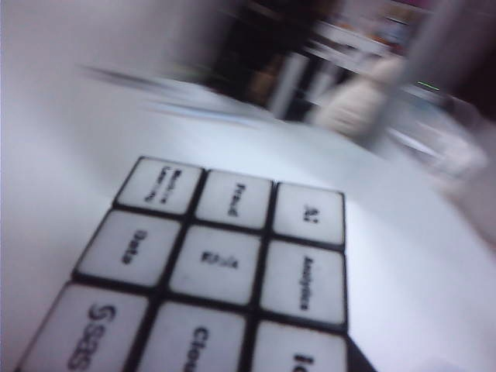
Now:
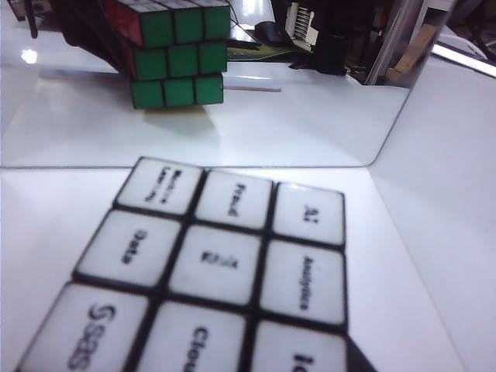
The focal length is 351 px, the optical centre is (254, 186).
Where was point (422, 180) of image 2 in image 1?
[360, 198]
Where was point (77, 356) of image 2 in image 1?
on the gripper
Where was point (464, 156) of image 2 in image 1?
[373, 180]
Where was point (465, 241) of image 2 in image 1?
[392, 238]
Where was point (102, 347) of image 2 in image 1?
on the gripper
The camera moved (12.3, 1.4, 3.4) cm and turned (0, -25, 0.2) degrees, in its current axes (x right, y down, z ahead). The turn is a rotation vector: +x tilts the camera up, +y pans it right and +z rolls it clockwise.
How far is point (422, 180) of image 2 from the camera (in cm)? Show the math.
In image 1: (360, 198)
Lens distortion: small
With the camera's turn undone = (360, 198) rotated by (0, 25, -0.2) degrees = (568, 201)
Disparity in x = 568 − 422 = 146 px
Pixels from centre = 568 − 254 = 314 px
Depth = (focal length × move right − pixels from centre × move ahead) / disparity = (351 × 12.3 − 314 × 3.4) / 146 = (4317.3 − 1067.6) / 146 = 3249.7 / 146 = 22.3 cm
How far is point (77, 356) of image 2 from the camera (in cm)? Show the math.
In image 1: it moves with the camera, so can't triangulate
Depth ≈ 6.0 cm
